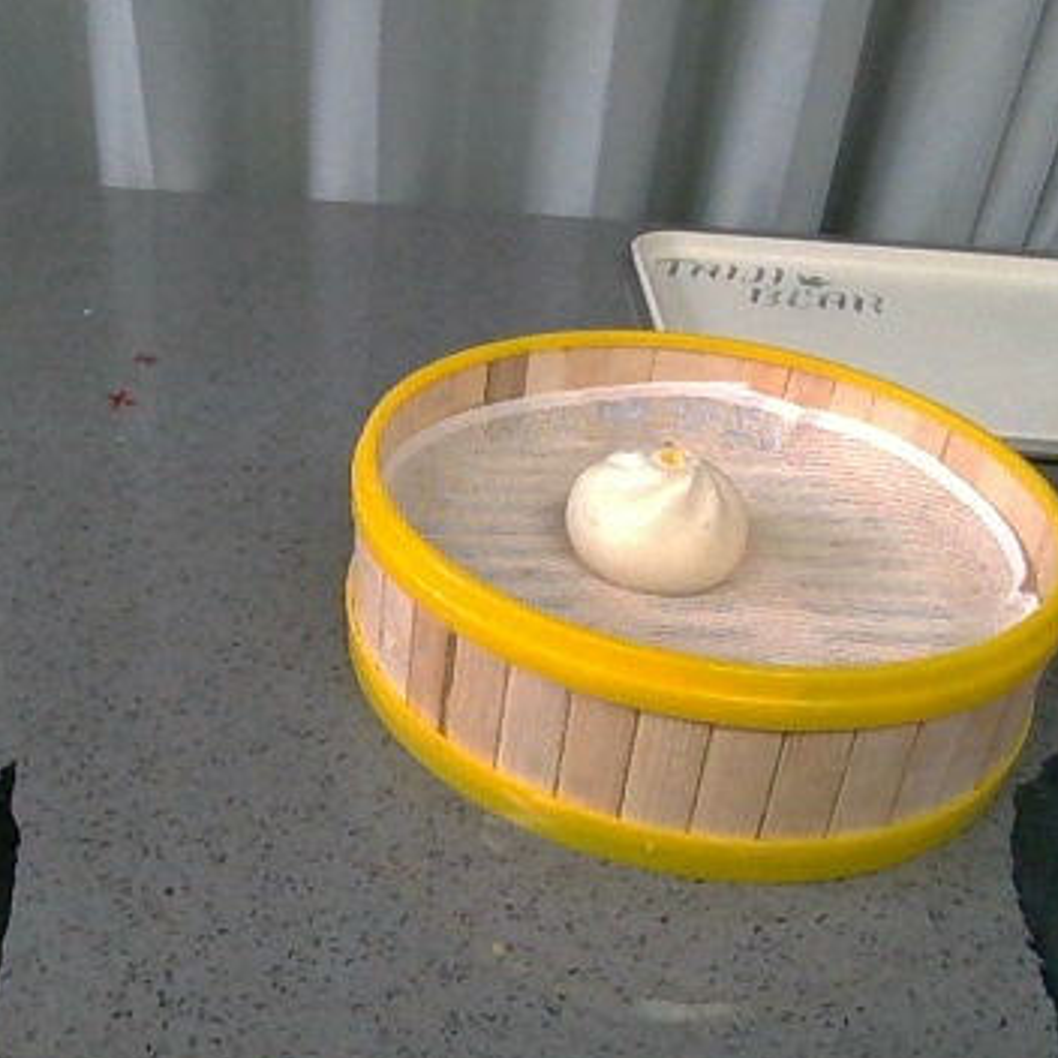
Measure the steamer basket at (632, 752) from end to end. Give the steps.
Physical span ≈ 18.9 cm
Endpoints: (357, 519), (1036, 689)
Span in the image = √((1036 - 357)² + (689 - 519)²) = 700 px
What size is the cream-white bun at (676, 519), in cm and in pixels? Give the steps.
Physical span ≈ 5.6 cm
Endpoints: (566, 519), (746, 519)
Span in the image = 746 - 566 = 180 px
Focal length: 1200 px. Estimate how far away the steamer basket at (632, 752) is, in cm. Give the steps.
Depth = focal length · physical span / span in the image = 1200 · 18.9 / 700 = 32.4 cm
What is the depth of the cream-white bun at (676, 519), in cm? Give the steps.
Depth = focal length · physical span / span in the image = 1200 · 5.6 / 180 = 37.3 cm
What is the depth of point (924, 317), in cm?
69.4
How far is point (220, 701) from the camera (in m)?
0.37
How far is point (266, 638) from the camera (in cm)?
39.4
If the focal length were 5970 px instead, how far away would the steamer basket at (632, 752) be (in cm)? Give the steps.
Depth = focal length · physical span / span in the image = 5970 · 18.9 / 700 = 161.2 cm
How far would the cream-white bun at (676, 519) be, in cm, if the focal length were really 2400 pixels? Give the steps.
Depth = focal length · physical span / span in the image = 2400 · 5.6 / 180 = 74.7 cm
